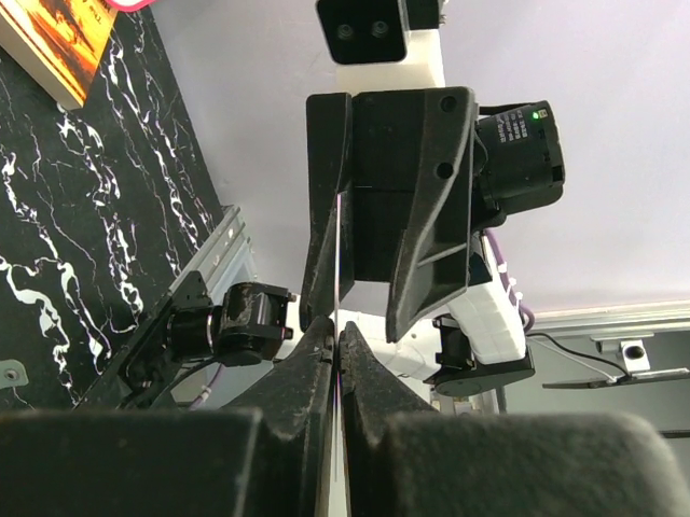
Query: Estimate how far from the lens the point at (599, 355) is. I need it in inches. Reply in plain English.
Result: The point at (599, 355) sits 32.3 inches from the camera.
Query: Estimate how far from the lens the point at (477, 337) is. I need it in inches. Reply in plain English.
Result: The point at (477, 337) sits 19.3 inches from the camera.
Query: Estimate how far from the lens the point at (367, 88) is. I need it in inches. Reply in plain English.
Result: The point at (367, 88) sits 9.5 inches from the camera.
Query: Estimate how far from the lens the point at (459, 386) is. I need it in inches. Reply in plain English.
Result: The point at (459, 386) sits 21.9 inches from the camera.
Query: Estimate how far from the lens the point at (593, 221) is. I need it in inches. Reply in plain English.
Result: The point at (593, 221) sits 28.9 inches from the camera.
